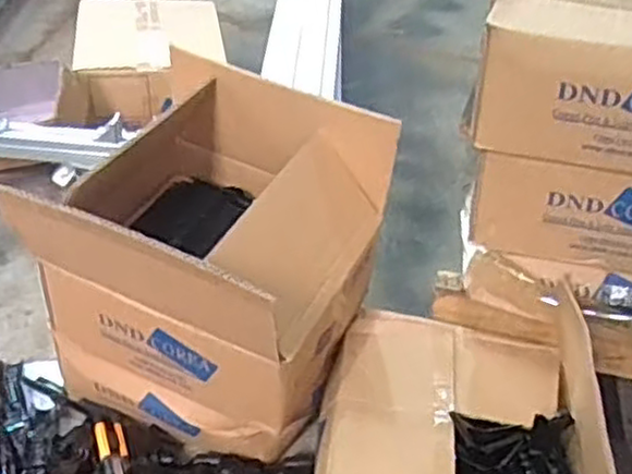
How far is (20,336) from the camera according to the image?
1128 millimetres

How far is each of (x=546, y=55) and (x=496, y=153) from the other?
0.122 metres

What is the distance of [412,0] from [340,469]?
1.653m

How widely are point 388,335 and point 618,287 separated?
0.287 metres

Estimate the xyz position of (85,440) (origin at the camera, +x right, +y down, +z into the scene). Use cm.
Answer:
(-28.4, 25.2, 97.6)

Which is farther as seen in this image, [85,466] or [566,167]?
[85,466]

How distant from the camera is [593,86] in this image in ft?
2.464

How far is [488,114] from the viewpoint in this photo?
82.0 cm

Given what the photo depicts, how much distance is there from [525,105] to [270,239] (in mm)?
295

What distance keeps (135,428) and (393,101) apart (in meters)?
0.957

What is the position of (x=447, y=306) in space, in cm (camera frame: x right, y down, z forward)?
(18.1, 9.6, 107.2)

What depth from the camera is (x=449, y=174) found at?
149.5 centimetres

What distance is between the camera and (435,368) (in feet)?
3.135

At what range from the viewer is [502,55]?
2.547ft

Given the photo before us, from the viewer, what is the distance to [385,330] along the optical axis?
1.007m

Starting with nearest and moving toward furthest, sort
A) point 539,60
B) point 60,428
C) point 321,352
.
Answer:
point 539,60 → point 321,352 → point 60,428

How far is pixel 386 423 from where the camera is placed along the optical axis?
2.888 ft

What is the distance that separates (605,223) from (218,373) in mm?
452

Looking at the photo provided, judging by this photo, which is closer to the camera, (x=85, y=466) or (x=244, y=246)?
(x=244, y=246)

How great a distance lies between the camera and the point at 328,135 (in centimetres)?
92.5

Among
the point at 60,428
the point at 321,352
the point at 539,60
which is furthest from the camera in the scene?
the point at 60,428

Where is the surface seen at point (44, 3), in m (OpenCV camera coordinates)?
(-0.631, -0.541, 1.894)
